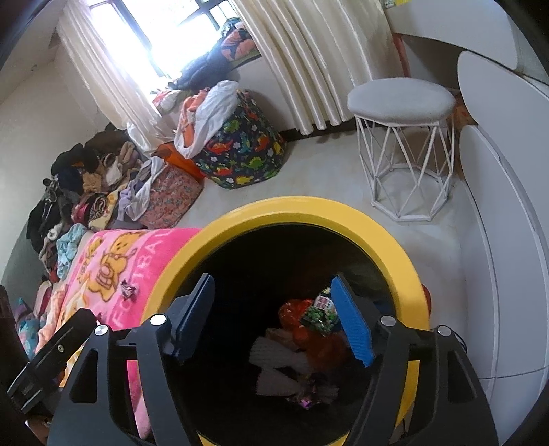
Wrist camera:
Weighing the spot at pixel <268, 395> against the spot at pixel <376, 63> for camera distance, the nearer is the spot at pixel <268, 395>.
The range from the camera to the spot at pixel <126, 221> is 1.372 m.
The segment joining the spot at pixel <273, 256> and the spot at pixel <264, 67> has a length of 1.198 m.
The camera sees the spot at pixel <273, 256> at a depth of 0.261 m.
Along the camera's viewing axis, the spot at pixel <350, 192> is 0.904 m out.
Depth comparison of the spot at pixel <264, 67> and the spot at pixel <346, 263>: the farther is the spot at pixel <264, 67>.
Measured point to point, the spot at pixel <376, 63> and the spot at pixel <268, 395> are 1.228 m apart.
